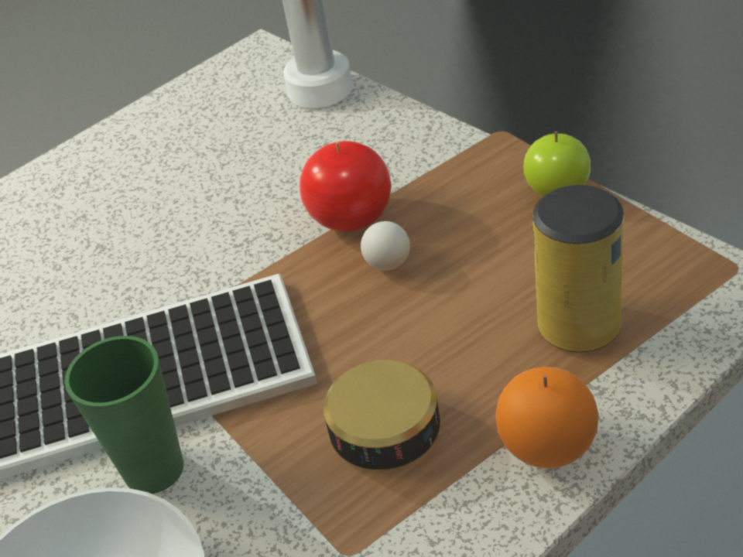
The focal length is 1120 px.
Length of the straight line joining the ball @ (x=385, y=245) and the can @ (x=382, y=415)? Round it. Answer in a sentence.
Between the ball @ (x=385, y=245) and the can @ (x=382, y=415), the distance is 19 cm.

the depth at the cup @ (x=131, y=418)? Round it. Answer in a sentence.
From the look of it, the cup @ (x=131, y=418) is 77 cm from the camera.

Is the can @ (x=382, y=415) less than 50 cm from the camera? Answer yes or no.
No

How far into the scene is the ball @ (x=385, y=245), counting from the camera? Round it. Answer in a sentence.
Along the camera's viewing axis, the ball @ (x=385, y=245) is 96 cm out.

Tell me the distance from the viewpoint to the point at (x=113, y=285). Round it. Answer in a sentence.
Relative to the camera, the point at (x=113, y=285) sits at a depth of 102 cm.

